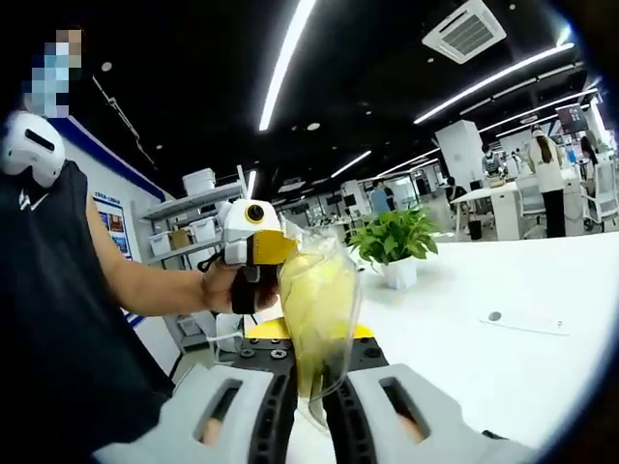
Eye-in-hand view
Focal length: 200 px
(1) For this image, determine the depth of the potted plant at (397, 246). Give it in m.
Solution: 0.71 m.
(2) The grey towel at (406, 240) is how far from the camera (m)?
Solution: Not in this picture.
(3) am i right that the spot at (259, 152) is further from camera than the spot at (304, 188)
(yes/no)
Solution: No.
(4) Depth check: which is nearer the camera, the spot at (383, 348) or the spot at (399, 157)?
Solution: The spot at (383, 348).
